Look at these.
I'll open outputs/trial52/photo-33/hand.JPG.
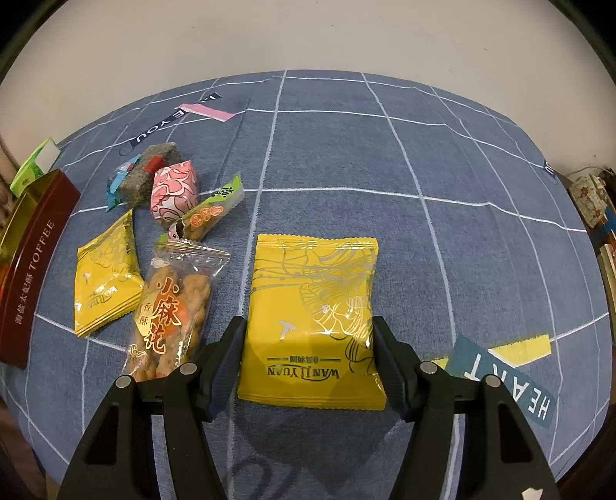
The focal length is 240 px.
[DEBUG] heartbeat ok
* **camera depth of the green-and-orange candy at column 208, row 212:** 0.131 metres
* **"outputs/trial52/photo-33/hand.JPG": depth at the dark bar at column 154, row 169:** 0.154 metres
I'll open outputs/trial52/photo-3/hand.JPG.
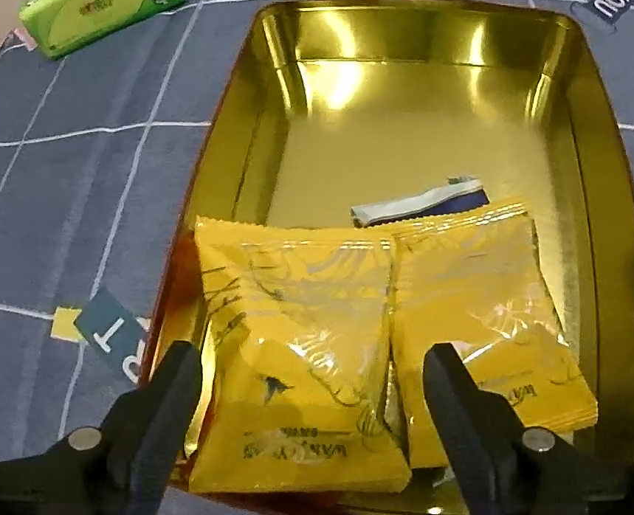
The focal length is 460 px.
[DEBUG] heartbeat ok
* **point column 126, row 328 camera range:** 0.208 metres
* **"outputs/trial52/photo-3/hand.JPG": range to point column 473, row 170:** 0.213 metres
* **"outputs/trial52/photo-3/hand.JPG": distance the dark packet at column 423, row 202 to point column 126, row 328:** 0.154 metres
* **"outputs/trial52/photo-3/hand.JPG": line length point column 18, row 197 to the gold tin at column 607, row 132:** 0.347 metres
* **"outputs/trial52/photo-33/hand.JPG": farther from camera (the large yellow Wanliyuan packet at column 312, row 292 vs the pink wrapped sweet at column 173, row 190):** the pink wrapped sweet
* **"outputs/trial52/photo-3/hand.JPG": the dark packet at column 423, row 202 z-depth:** 0.194 metres
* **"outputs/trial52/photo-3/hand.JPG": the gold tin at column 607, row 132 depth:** 0.165 metres
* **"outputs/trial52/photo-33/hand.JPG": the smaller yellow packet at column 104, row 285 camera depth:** 0.116 metres
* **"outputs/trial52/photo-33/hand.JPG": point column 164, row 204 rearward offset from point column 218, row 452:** 0.048 metres
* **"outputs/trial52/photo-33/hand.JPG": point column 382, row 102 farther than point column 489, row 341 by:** 0.130 metres
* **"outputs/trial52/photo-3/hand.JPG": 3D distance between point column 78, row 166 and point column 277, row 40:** 0.149 metres
